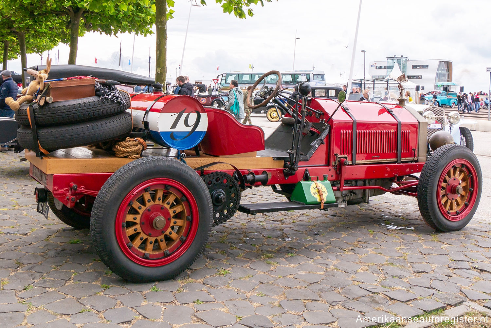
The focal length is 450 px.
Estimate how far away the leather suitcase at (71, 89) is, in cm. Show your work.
Opposite edges: (48, 91), (94, 86)
Actual span ≈ 35.9 cm
Span in pixels = √((94 - 48)² + (91 - 86)²) = 46 px
Depth = focal length × actual span / span in pixels = 450 × 35.9 / 46 = 351.2 cm
